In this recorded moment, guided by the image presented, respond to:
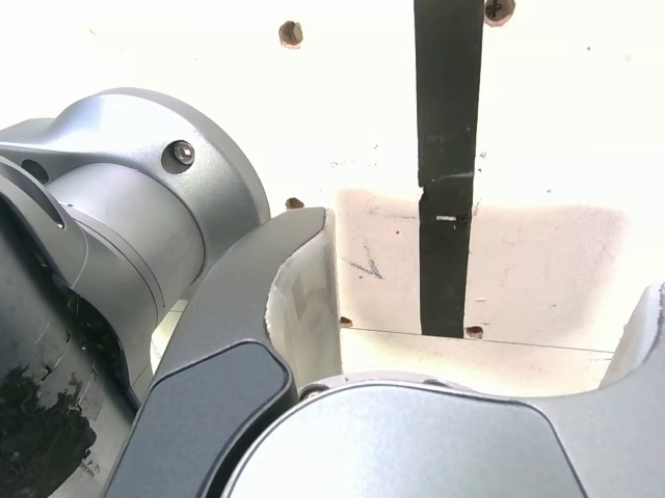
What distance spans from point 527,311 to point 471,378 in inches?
2.17

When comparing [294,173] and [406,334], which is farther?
[406,334]

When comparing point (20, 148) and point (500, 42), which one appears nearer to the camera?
point (500, 42)

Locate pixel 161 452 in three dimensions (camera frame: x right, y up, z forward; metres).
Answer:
(-0.025, -0.030, 0.059)

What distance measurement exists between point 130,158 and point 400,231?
11.0 cm

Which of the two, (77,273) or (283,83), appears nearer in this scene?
(77,273)

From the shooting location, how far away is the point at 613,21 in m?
0.112

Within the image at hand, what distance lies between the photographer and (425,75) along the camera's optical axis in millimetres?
132

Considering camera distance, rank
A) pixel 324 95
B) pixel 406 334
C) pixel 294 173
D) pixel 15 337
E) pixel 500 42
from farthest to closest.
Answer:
pixel 406 334, pixel 294 173, pixel 324 95, pixel 500 42, pixel 15 337

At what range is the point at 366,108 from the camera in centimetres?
14.3

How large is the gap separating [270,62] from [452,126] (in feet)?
0.220

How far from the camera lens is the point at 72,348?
0.112 meters

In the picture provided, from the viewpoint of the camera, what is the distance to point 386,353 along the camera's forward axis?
0.713ft

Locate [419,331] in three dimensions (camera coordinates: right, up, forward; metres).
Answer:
(0.045, -0.041, 0.201)

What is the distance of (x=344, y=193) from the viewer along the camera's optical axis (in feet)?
0.543

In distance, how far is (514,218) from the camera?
6.07 inches

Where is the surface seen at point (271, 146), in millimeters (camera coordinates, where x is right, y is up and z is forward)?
(-23, 41, 161)

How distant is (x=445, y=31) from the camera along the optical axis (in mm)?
124

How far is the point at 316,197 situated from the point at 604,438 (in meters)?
0.133

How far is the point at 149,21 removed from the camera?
5.64 inches

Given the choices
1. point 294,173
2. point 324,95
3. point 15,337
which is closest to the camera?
point 15,337

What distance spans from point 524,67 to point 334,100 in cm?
6.2

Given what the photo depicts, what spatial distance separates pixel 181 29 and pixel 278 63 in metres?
0.037
